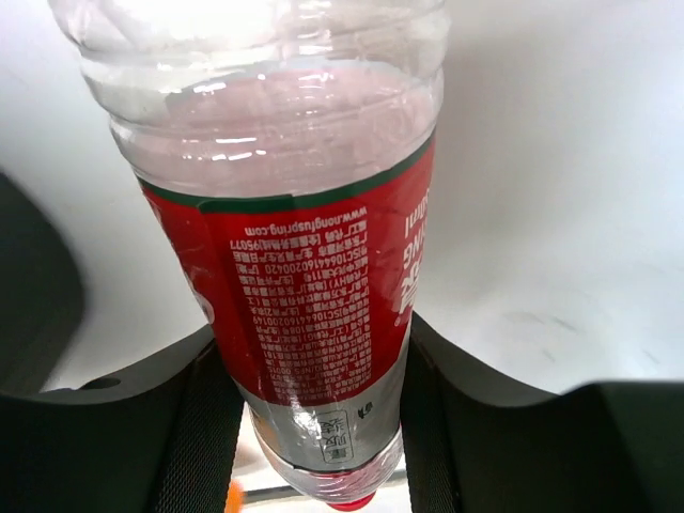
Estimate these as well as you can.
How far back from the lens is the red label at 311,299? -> Roughly 7.9 centimeters.
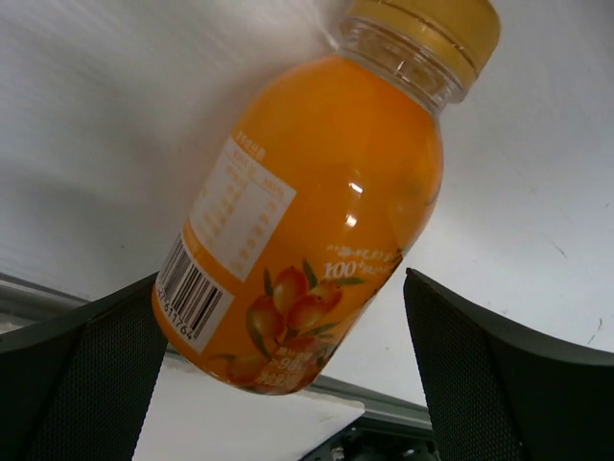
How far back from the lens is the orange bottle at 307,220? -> Roughly 9.1 centimeters.
